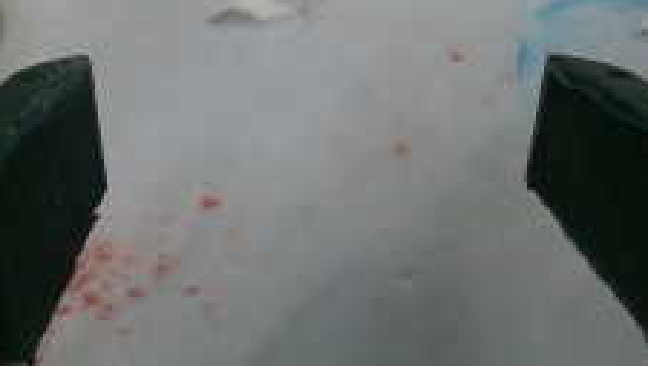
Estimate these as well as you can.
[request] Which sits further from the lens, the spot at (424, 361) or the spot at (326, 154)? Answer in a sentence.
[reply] I think the spot at (326, 154).
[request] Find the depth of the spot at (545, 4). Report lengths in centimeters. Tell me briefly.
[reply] Around 15.5cm.
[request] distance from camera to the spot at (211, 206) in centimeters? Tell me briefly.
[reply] Maybe 14.5cm.
